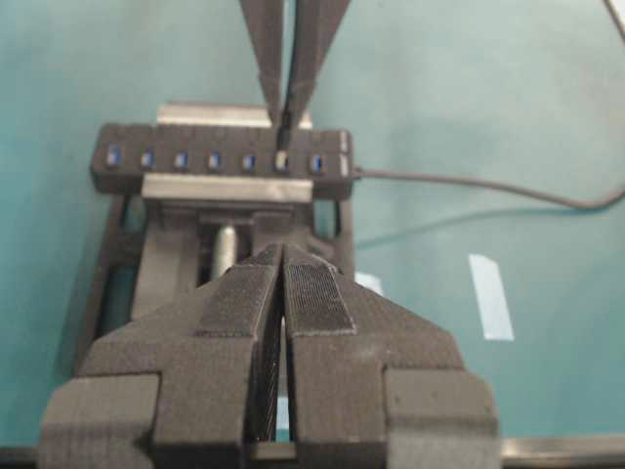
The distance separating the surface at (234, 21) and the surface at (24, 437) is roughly 373 mm.
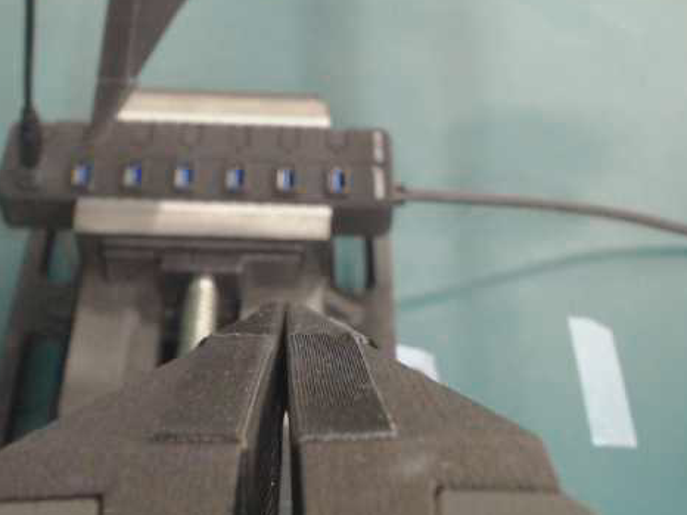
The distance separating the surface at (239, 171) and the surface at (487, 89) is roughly 175 mm.
